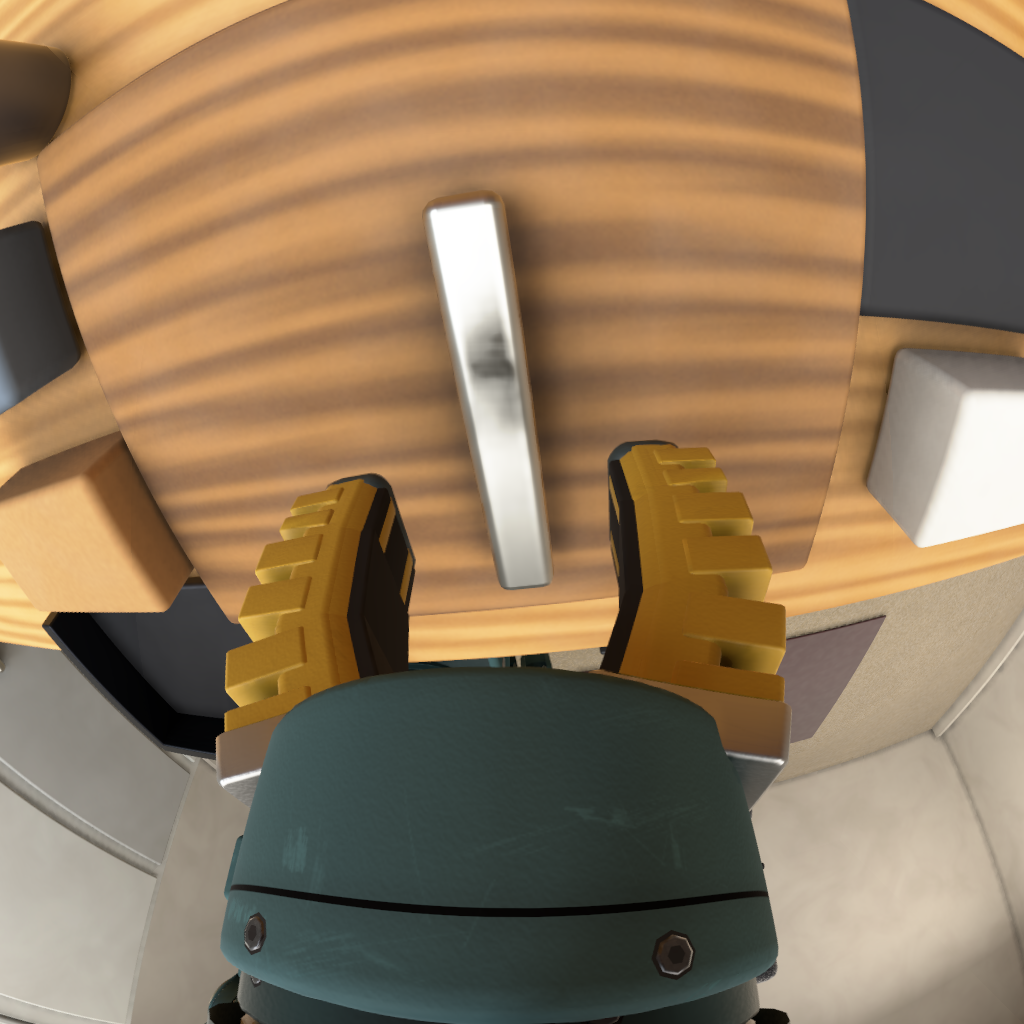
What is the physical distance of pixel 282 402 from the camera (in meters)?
0.16

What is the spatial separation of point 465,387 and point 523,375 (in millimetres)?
17

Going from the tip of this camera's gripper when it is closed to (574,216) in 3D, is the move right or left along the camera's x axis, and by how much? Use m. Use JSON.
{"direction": "right", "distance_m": 0.021}

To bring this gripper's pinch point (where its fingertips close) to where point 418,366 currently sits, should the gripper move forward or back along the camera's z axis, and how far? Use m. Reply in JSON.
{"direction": "forward", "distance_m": 0.036}

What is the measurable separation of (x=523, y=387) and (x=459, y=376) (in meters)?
0.02

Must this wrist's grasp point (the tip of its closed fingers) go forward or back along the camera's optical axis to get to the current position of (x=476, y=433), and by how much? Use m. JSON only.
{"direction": "forward", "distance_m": 0.027}

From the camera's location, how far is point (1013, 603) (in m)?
1.56

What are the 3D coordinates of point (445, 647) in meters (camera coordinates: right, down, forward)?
(-0.039, 0.080, 0.278)

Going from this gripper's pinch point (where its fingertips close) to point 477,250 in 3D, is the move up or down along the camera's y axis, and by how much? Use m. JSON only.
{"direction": "up", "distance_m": 0.073}

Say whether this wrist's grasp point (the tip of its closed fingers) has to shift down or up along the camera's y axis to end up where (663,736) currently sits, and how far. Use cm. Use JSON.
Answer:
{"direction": "down", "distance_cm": 1.7}

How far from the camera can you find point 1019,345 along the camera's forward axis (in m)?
0.15

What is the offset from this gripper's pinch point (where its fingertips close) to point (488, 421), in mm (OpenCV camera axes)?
(-5, -32, 24)

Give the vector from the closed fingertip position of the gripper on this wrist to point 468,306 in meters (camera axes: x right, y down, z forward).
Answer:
(-0.010, -0.060, 0.004)

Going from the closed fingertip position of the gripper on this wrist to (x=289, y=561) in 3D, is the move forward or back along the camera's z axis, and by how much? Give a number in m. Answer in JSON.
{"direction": "back", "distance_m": 0.027}

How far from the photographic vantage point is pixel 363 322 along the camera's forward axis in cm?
14.5

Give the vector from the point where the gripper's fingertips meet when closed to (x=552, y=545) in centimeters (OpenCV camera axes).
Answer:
(1.9, 0.9, 8.1)

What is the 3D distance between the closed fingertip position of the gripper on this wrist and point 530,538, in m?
0.05

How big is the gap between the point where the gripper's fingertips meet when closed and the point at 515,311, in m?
0.06

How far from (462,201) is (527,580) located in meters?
0.13

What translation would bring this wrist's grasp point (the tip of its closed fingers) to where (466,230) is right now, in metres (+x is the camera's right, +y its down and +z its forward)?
(-0.010, -0.077, -0.008)
